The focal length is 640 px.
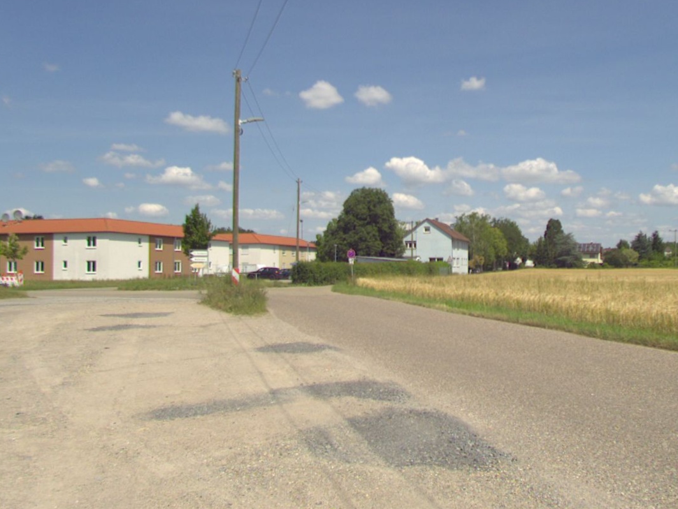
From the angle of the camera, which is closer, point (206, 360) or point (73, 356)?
point (206, 360)

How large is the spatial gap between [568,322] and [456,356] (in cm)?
461

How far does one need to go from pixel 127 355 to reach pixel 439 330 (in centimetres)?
597

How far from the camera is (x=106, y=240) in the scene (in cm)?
7432

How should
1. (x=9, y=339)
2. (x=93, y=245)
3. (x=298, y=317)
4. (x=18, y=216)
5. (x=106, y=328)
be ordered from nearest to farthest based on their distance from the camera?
(x=9, y=339) → (x=106, y=328) → (x=298, y=317) → (x=93, y=245) → (x=18, y=216)

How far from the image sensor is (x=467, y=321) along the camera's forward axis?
15.2m

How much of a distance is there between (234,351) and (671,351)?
23.7 ft

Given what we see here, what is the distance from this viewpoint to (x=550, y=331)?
41.9 feet

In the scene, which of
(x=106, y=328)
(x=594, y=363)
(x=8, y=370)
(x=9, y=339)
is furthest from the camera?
(x=106, y=328)

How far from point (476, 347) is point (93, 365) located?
6029 mm

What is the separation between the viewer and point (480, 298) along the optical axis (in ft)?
65.3

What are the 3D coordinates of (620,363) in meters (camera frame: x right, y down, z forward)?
(3.81, 1.43, 8.30)

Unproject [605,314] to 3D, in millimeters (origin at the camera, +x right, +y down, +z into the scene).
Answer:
(5869, 1280, 13541)

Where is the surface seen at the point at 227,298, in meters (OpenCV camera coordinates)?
(-3.62, 1.41, 21.36)

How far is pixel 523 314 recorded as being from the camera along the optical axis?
49.4 feet

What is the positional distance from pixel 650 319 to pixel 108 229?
71991 millimetres

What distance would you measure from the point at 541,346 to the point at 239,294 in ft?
42.2

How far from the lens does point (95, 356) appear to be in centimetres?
1090

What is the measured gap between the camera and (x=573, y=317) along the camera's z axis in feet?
48.2

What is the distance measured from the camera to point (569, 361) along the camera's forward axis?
8.53 m

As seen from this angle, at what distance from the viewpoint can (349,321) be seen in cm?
1597

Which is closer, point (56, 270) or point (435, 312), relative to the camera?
point (435, 312)
